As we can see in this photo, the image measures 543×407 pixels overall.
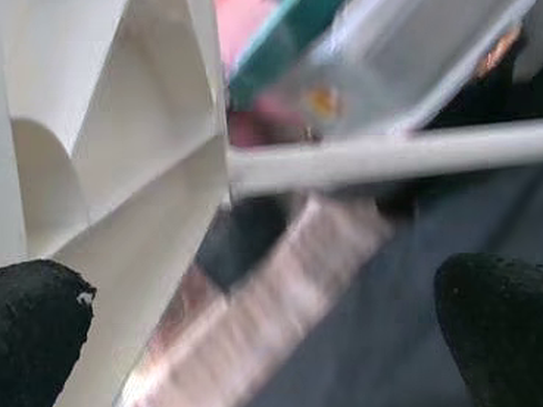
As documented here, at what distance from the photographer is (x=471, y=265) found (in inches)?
3.77

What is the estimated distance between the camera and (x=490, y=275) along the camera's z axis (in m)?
0.09

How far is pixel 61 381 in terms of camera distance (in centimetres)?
8.8

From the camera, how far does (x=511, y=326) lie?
0.08 meters

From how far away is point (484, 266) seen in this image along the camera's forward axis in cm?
9.2

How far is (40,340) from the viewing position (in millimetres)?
78

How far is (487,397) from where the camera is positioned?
0.302 ft

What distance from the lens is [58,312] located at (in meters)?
0.09

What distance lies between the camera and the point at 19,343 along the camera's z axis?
7.2 cm
